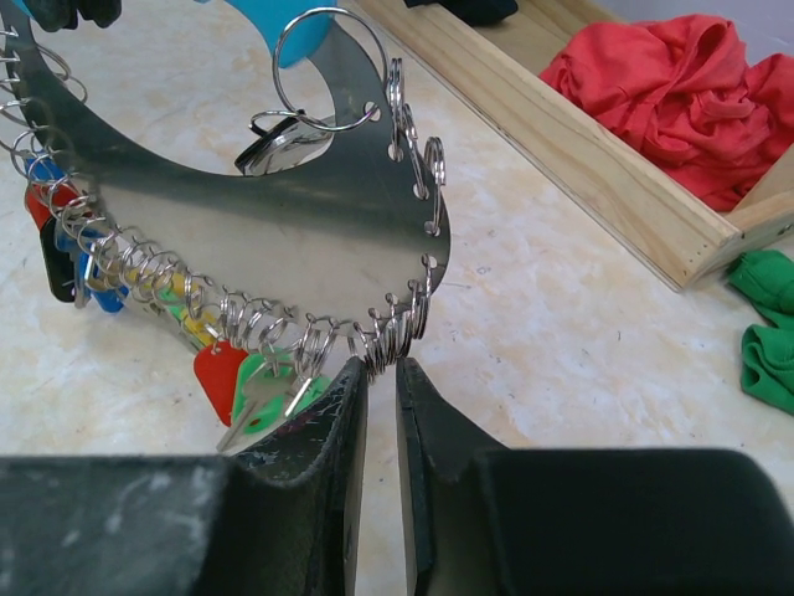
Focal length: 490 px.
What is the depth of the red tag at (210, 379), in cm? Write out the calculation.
Real size ≈ 1.6 cm
Opposite edges: (196, 376), (235, 386)
Size in pixels = √((235 − 196)² + (386 − 376)²) = 40 px
Distance from the camera = focal length × real size / size in pixels = 490 × 1.6 / 40 = 19.6 cm
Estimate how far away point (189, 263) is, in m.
0.171
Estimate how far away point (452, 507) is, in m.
0.045
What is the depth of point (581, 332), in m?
0.290
